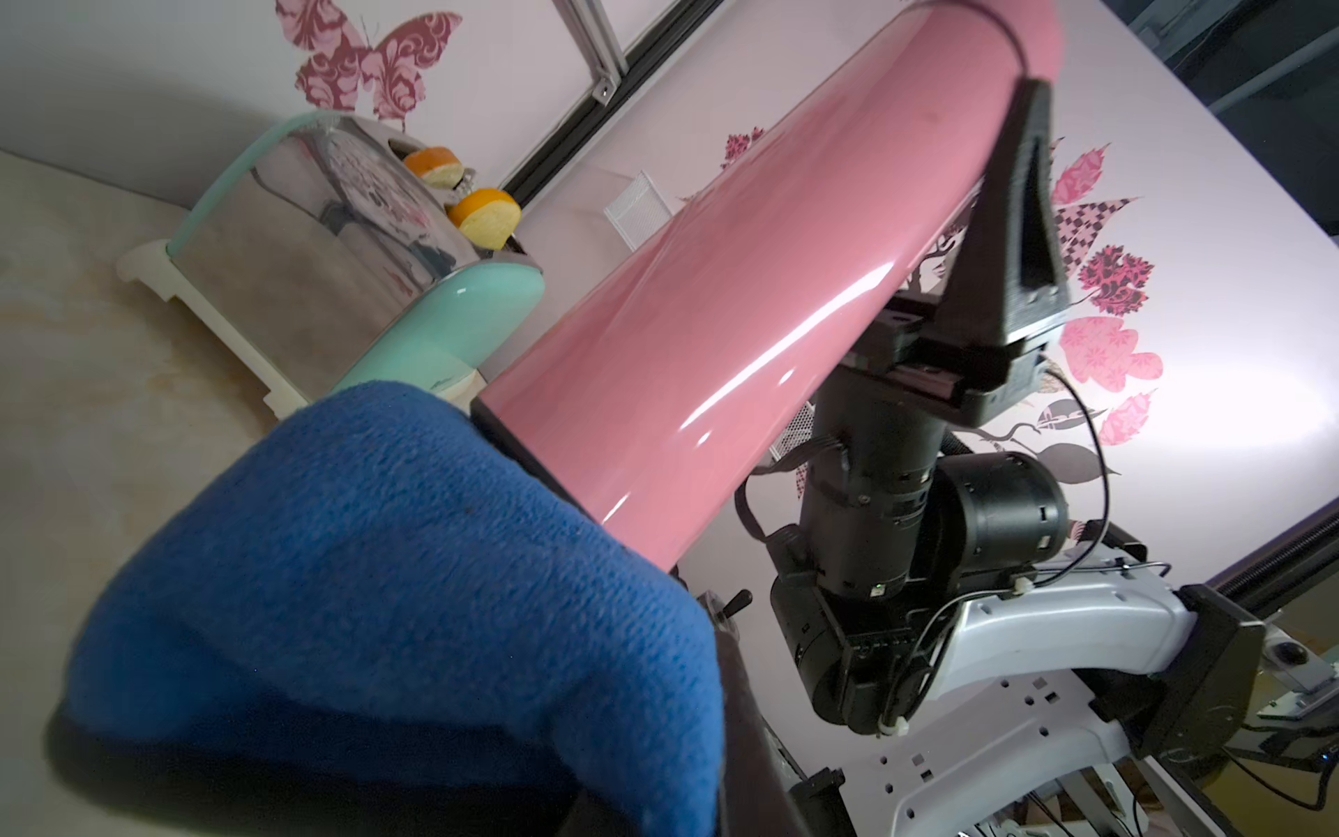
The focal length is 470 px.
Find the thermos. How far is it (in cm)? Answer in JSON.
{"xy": [725, 326], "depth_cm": 10.4}
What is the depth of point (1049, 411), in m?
0.636
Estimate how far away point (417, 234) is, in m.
0.349
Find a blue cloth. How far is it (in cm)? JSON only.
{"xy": [392, 580], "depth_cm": 6.2}
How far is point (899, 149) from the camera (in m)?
0.127
